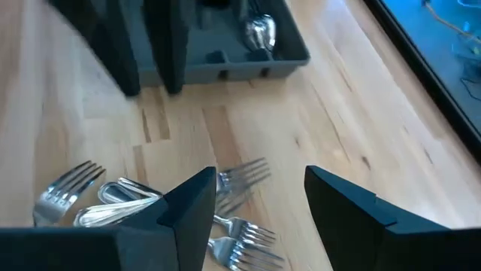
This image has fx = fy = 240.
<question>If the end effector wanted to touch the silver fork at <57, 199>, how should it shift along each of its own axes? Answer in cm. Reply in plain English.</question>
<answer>The hand-frame displacement from the fingertips to the silver fork at <57, 199> is 18.4 cm to the left, 8.0 cm down and 9.6 cm forward.</answer>
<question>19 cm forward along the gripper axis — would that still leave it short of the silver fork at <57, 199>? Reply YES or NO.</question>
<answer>NO.</answer>
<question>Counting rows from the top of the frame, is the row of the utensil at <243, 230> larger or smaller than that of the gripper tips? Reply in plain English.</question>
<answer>The row number is larger for the utensil at <243, 230>.</answer>
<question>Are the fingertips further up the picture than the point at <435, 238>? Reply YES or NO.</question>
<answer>YES.</answer>
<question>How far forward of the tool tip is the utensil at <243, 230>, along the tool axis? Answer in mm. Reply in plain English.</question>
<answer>The forward offset of the utensil at <243, 230> from the gripper's fingertips along the tool axis is 109 mm.</answer>
